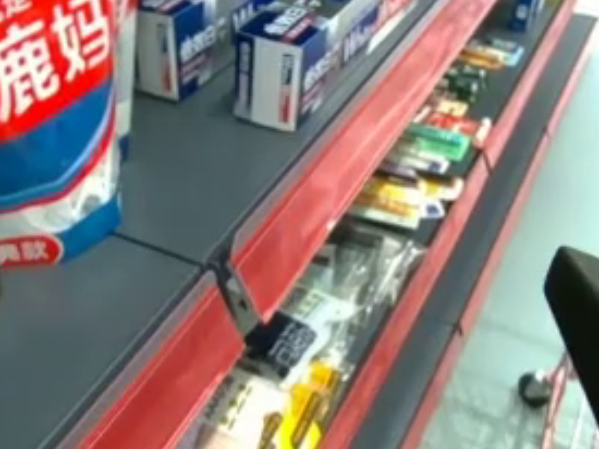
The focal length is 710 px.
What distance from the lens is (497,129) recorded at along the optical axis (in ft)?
4.178

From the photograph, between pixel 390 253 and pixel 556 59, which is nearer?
pixel 390 253

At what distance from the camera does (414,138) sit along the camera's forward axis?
1.206 metres

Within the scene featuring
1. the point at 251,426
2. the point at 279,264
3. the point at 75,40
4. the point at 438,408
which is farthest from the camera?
the point at 438,408

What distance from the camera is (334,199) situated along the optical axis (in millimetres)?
436

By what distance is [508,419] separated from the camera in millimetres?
1405

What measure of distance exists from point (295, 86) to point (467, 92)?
98.4 cm

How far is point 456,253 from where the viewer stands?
1.518 metres

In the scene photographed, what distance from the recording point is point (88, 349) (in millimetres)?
295

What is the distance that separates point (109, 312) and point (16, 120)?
9.1cm

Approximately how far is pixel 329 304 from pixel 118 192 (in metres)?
0.454

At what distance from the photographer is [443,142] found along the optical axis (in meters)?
1.196

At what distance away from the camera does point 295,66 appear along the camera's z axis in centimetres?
41.8

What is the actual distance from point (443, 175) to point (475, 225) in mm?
467

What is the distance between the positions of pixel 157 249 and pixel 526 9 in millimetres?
1328

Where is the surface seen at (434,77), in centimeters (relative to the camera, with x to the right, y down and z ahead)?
(10.2, -11.2, 58.2)

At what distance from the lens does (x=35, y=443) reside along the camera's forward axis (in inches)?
10.10

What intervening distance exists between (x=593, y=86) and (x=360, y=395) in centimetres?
192.4

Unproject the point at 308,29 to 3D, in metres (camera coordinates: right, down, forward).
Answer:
(0.004, -0.110, 0.426)

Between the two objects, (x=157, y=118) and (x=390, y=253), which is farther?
(x=390, y=253)

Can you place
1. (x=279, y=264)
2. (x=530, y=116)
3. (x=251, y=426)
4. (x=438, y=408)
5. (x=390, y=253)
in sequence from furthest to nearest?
(x=530, y=116) > (x=438, y=408) > (x=390, y=253) > (x=251, y=426) > (x=279, y=264)

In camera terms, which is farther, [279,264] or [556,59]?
[556,59]

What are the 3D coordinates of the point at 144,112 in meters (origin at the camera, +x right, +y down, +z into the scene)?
(-0.099, -0.071, 0.459)
